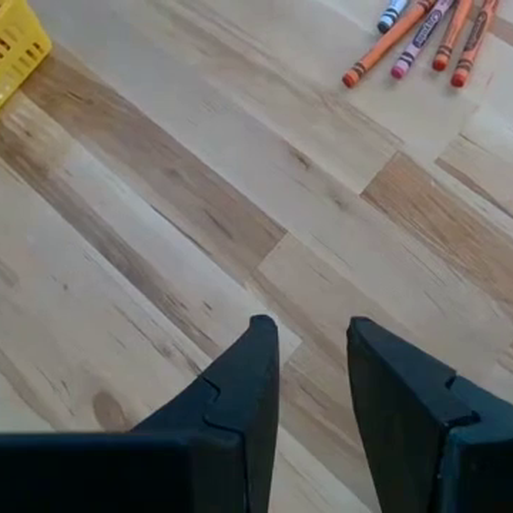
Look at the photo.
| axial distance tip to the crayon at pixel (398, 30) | 22.8 cm |
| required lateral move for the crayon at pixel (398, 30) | Right |
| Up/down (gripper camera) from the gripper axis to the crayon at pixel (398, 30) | Up |
